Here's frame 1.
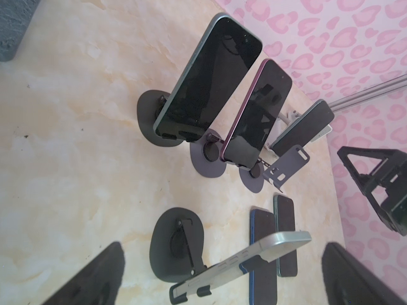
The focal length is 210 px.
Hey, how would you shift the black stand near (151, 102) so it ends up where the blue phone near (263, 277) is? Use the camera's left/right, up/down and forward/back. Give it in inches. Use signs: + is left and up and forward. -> -6.8, -10.8, +2.3
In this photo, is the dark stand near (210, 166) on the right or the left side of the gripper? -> left
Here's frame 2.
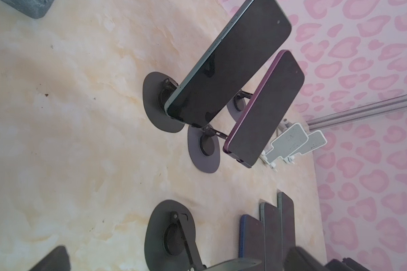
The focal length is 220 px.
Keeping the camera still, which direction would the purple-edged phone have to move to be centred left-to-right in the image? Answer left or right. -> left
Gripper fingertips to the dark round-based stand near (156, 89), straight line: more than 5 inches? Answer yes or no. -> yes
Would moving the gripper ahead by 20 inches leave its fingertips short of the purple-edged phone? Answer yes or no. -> no
